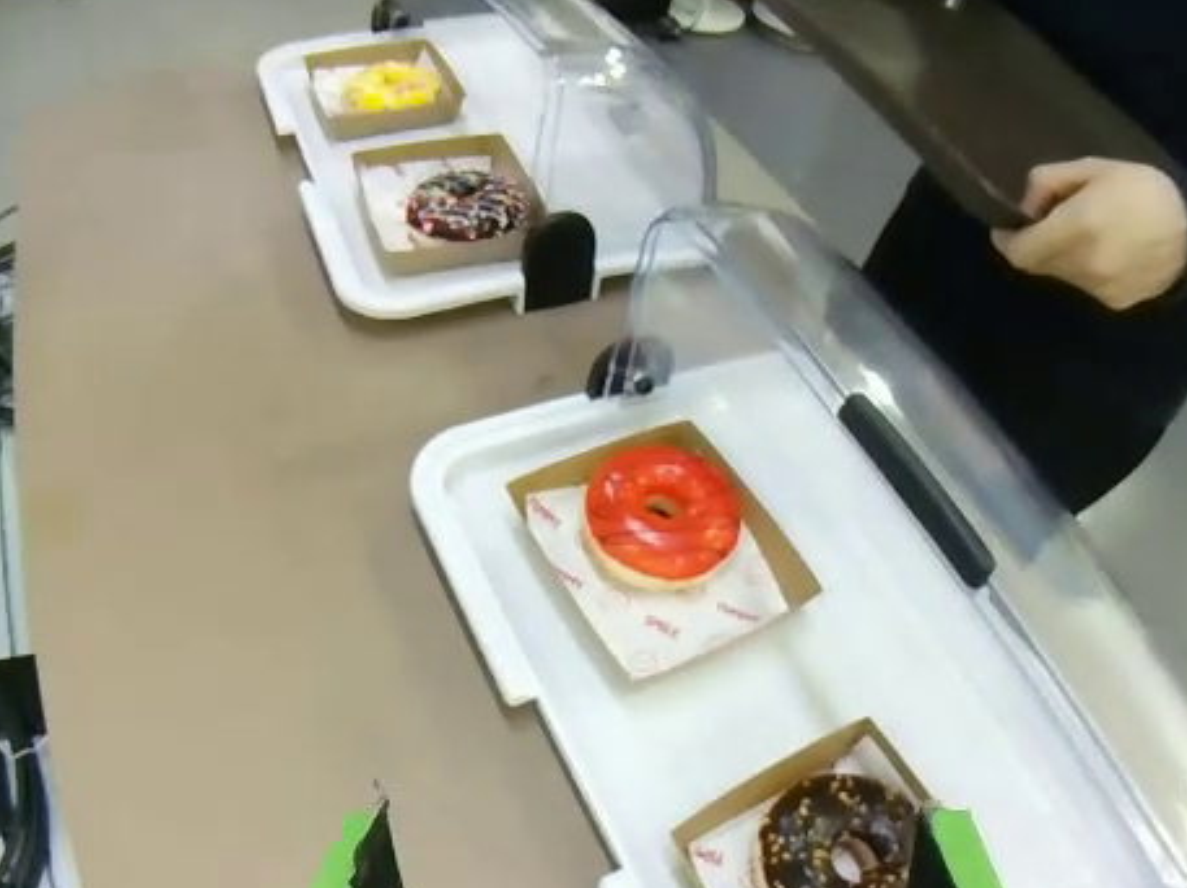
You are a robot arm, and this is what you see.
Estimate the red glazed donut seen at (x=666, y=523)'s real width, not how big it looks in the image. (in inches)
Around 3.4 in.
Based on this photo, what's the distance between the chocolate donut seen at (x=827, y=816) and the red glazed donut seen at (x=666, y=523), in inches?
Around 7.2 in.
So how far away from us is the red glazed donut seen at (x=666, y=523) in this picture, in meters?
Around 0.522 m.
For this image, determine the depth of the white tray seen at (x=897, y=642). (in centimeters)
Around 54.0 cm.
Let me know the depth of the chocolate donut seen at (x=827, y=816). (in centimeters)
Around 43.9 cm.
